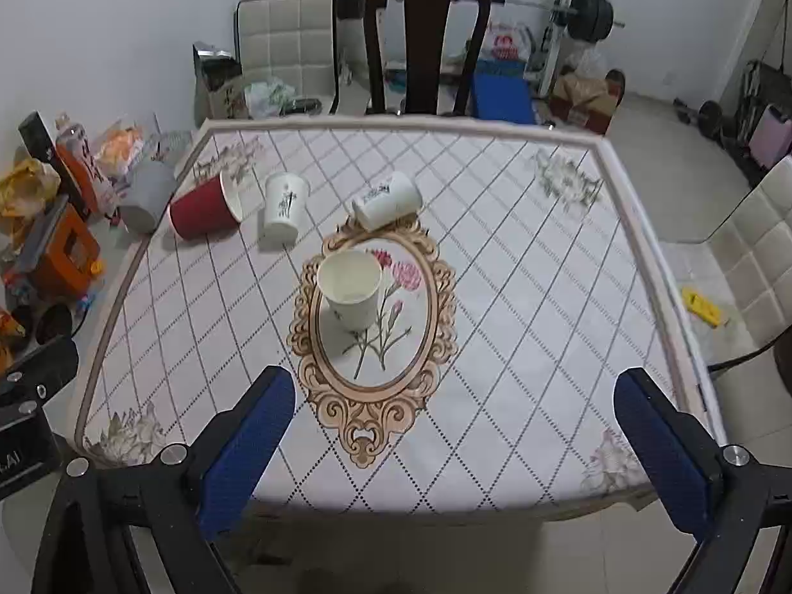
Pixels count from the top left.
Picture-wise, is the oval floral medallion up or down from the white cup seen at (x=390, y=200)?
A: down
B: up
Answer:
A
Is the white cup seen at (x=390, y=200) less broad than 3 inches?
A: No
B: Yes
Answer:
B
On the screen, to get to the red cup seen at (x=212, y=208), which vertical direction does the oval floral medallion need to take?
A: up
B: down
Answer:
A
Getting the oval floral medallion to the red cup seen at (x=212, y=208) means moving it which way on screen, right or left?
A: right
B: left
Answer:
B
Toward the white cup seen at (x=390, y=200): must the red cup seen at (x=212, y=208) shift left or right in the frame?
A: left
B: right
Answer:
B
